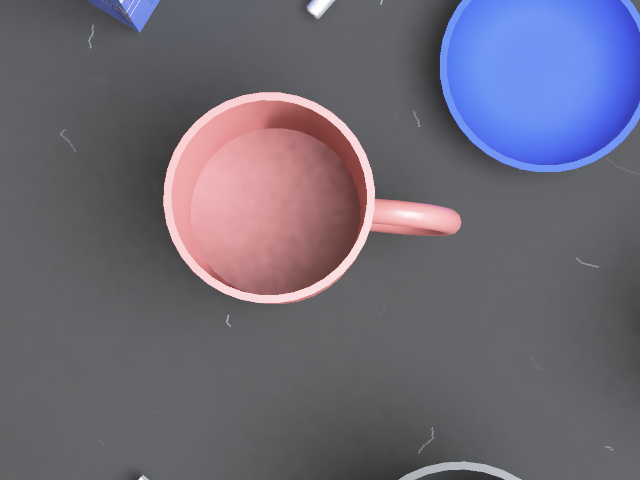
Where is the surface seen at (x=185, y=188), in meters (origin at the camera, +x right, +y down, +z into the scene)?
(-0.055, -0.021, 0.676)

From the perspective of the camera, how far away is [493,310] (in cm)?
71.8

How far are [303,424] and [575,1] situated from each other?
219 mm

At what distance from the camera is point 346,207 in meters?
0.716

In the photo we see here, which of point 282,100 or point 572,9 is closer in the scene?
point 282,100

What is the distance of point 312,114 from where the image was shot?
63.6cm

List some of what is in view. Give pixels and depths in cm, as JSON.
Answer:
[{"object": "bowl", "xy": [543, 78], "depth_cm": 71.8}]

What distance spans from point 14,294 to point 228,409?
0.106m

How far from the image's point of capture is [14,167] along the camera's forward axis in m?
0.720

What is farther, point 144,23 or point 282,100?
point 144,23

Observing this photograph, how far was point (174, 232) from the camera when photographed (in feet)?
2.033

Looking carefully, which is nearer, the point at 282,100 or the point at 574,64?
the point at 282,100

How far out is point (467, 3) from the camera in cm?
69.9

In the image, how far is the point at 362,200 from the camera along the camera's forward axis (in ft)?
2.232

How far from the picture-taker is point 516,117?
2.355 feet

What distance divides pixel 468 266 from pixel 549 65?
0.095m

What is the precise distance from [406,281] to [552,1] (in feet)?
0.452

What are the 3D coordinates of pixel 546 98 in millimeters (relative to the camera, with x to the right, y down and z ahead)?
(99, -62, 718)
